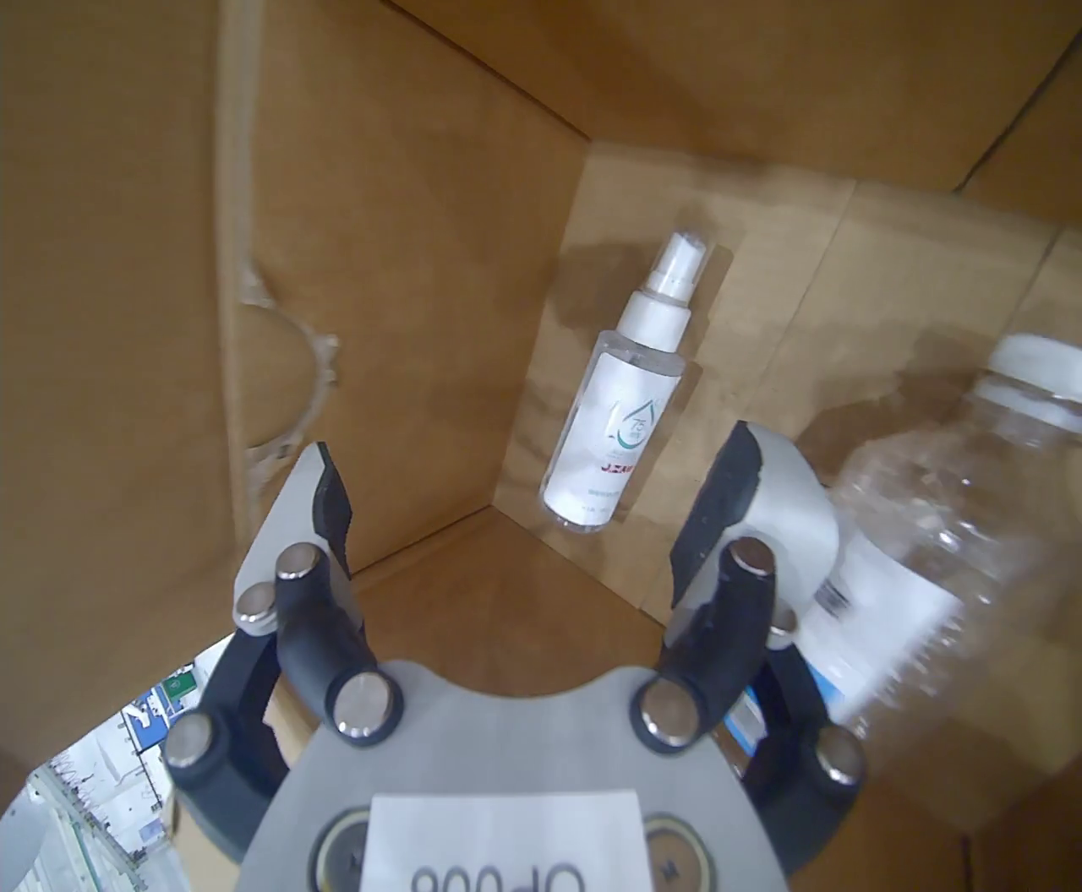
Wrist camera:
Give me the depth of the small spray bottle. In meters, please. Just the number.
=> 0.155
Tell me the actual length of the small spray bottle. In meters, please. Just the number.
=> 0.132
narrower than 0.02 m, the small spray bottle? Answer yes or no.
=> no
